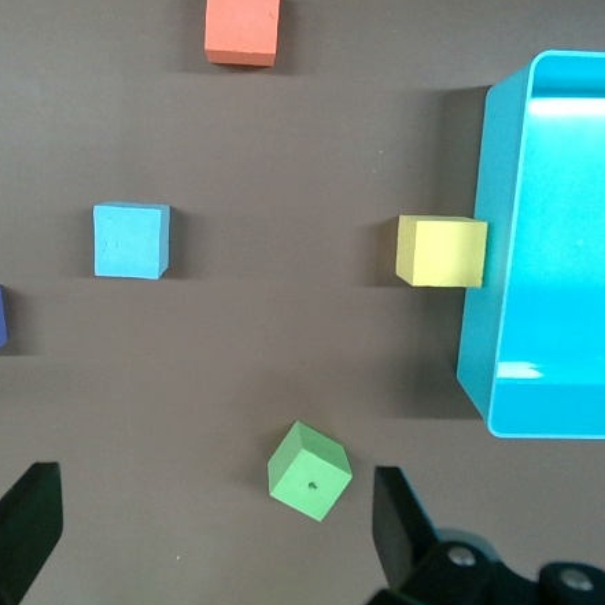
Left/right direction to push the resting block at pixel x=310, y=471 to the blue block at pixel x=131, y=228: left.
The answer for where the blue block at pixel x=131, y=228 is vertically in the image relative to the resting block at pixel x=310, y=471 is up.
